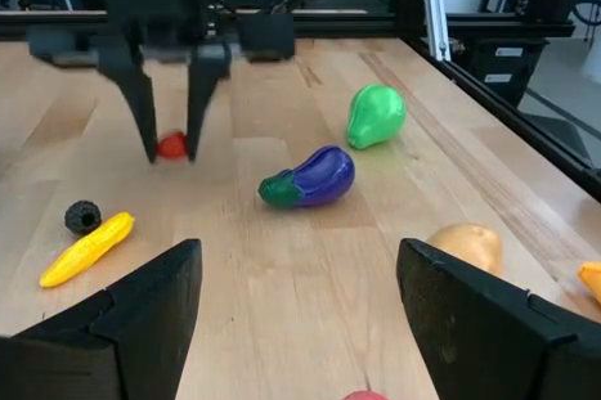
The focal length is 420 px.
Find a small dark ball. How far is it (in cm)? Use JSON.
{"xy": [81, 218], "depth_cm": 26.5}
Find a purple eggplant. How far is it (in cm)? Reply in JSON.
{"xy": [308, 185], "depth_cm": 28.6}
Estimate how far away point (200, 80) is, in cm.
29.4
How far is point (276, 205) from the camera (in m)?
0.290
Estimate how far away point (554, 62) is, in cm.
297.1
